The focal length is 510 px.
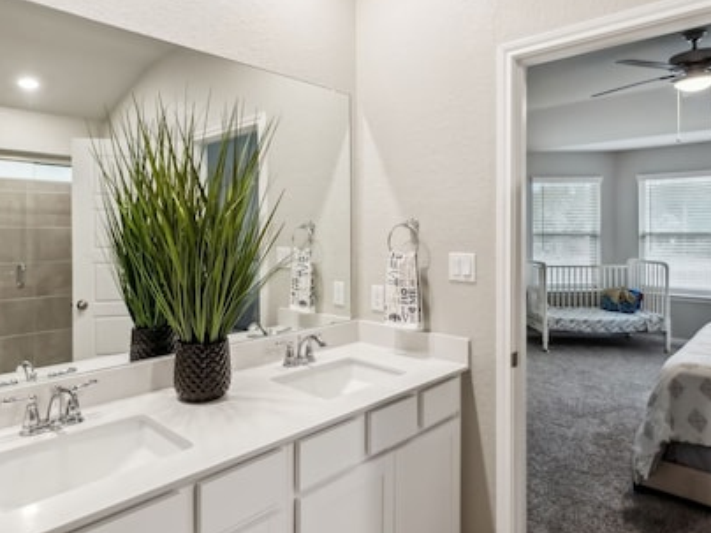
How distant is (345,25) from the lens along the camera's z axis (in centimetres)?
226

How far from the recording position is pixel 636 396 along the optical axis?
4488 millimetres

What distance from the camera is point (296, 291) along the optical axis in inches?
85.0

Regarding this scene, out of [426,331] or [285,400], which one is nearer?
[285,400]

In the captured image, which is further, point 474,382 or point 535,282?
point 535,282

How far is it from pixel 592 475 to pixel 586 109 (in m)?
4.21

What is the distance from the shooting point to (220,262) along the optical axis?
152 cm

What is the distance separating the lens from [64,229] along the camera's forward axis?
145cm

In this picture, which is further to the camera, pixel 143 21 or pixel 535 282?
pixel 535 282

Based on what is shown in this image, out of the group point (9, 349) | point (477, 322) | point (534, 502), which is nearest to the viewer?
point (9, 349)

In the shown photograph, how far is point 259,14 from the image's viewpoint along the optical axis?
1911 mm

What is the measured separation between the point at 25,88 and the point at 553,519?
277 cm

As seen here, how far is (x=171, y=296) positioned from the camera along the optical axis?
1.50m

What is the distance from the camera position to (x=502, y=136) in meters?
1.87

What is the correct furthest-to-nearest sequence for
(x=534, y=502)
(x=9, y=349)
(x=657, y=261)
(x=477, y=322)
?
(x=657, y=261) > (x=534, y=502) > (x=477, y=322) > (x=9, y=349)

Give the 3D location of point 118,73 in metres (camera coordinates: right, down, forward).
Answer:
(-0.75, -0.61, 1.53)

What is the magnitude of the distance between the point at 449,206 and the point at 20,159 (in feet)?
4.85

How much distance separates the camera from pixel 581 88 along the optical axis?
4954 mm

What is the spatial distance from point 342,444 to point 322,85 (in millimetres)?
1461

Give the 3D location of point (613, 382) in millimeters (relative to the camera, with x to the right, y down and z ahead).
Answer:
(2313, 1035, 4883)

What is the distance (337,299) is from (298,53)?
3.49 ft

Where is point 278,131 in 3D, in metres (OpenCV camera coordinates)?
(-0.31, -0.55, 2.01)

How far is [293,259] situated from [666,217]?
19.8 ft
